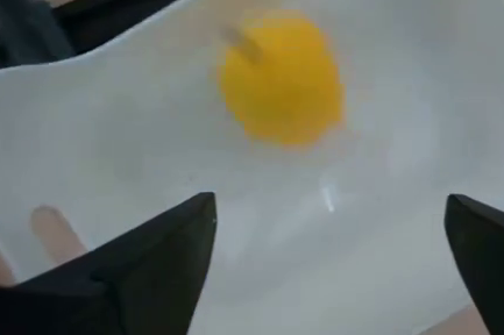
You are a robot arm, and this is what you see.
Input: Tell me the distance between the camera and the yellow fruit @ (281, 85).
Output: 7.5 in.
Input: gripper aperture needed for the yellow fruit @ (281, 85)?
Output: 2.3 in.
